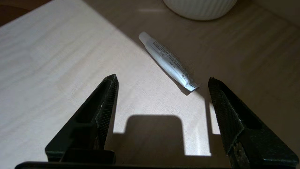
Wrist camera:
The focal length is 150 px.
Query: Is the spot at pixel <31, 123> more than 20 centimetres from where the picture was taken? True or false?
Result: False
Query: Guess how far the spot at pixel <129, 33> is from the lens.
Result: 15.8 centimetres
Query: What's the z-distance of the small white toiletry tube at <168, 61> from the camera?
Result: 13.5 centimetres
